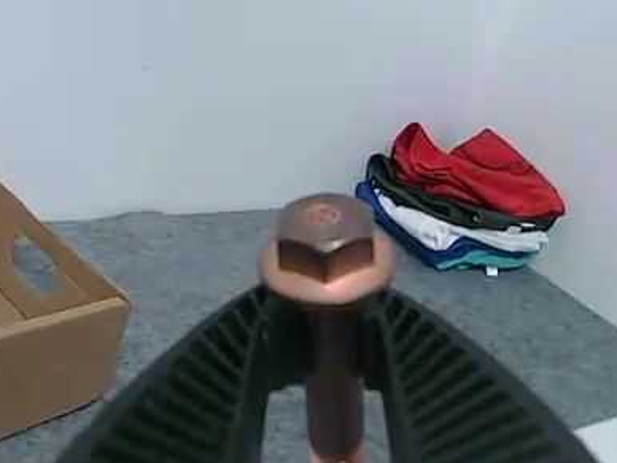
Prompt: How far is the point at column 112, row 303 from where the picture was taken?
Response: approx. 15.0 inches

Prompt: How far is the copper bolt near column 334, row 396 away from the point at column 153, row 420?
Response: approx. 1.8 inches

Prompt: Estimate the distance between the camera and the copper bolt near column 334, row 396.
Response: approx. 5.3 inches

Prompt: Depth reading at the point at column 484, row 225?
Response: approx. 28.6 inches

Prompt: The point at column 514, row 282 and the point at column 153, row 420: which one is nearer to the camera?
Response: the point at column 153, row 420

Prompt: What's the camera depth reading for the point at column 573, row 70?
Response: approx. 29.3 inches

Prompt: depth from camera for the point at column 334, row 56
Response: approx. 27.1 inches

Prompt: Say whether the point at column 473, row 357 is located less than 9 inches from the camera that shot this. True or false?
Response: true

